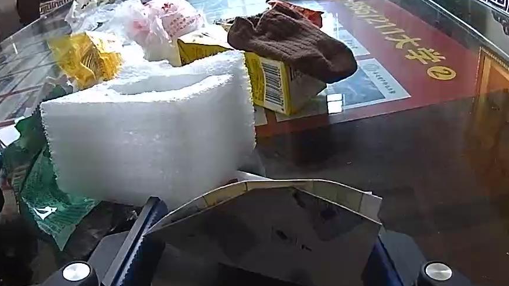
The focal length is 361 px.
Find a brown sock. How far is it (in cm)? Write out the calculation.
Location: (291, 38)
Edges: (235, 18), (356, 63)
Apparent size = √((356 - 235)² + (63 - 18)²) = 129 px
Physical size ≈ 9.0 cm
Depth = focal length · physical size / apparent size = 361 · 9.0 / 129 = 25.2 cm
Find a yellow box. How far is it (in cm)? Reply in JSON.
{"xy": [272, 74], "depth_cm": 22.8}
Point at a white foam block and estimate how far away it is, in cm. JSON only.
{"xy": [149, 128], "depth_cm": 13.3}
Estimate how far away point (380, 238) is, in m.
0.09
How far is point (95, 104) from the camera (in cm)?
13.9
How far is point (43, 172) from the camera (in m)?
0.16
